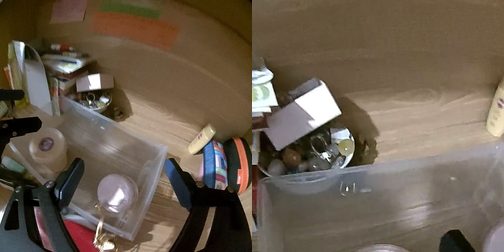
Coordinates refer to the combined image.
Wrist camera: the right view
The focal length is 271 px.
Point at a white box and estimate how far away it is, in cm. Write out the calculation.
Position in the image: (304, 115)
Endpoints: (265, 133), (331, 93)
Apparent span = √((331 − 265)² + (133 − 93)²) = 77 px
Real span ≈ 7.1 cm
Distance = focal length × real span / apparent span = 271 × 7.1 / 77 = 25.0 cm
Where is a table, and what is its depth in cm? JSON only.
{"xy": [430, 121], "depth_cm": 39.3}
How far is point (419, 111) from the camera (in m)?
0.377
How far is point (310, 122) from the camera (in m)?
0.250
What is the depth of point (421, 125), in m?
0.393
